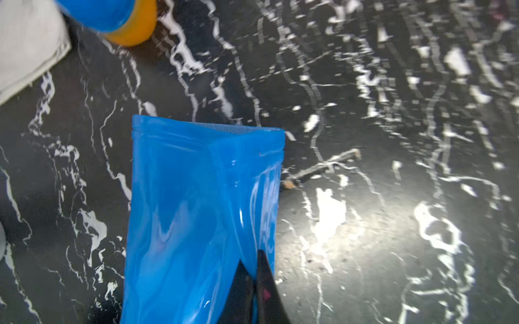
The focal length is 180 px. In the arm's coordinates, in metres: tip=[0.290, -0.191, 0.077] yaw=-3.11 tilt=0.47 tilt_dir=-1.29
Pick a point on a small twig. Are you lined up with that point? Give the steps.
Small twig: at (323, 165)
Spot straight below the gripper: (263, 217)
Error right in the picture ≈ 0.051 m
Error up in the picture ≈ 0.044 m
Picture right, in the arm's axes = (cos(yaw), sin(yaw)) = (cos(-3.11), sin(-3.11)) = (-1.000, -0.032)
Picture up, in the arm's axes = (-sin(yaw), cos(yaw)) = (0.032, -1.000)
Move = error right × picture right + error up × picture up = 0.051 × (-1.000, -0.032) + 0.044 × (0.032, -1.000) = (-0.050, -0.046) m
Goal = tip + move = (0.290, -0.191) + (-0.050, -0.046) = (0.240, -0.237) m
Distance to move = √((-0.050)² + (-0.046)²) = 0.068 m
Lined up (within 0.02 m)? 0.068 ≥ 0.02, so no
